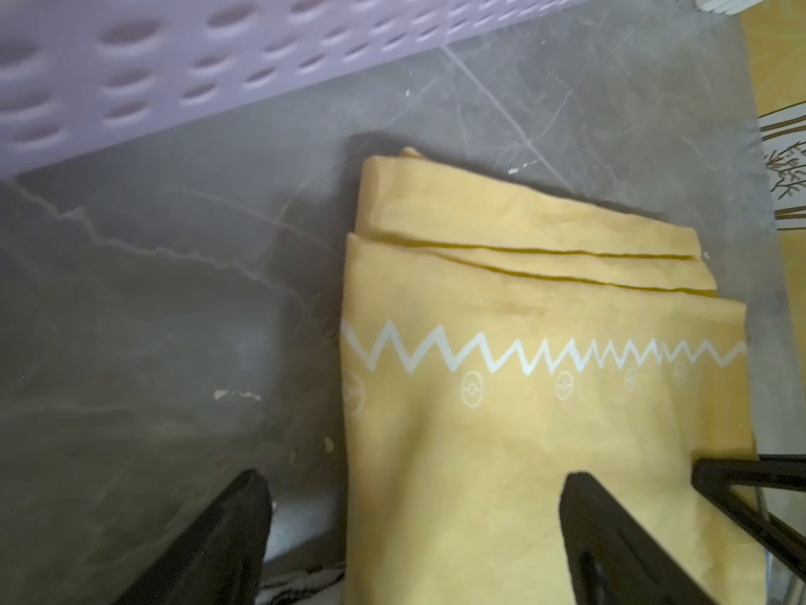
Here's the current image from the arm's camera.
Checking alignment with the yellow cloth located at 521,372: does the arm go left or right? right
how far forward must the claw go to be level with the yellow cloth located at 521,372 2.2 in
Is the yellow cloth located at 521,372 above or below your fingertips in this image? above
